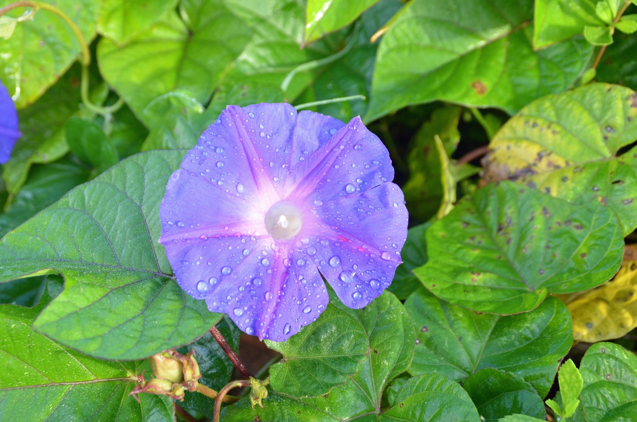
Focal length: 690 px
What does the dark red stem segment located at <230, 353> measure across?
0.3 centimeters
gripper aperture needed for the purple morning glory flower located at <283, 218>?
6.9 centimeters
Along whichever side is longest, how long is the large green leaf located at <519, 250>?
7.1 centimeters
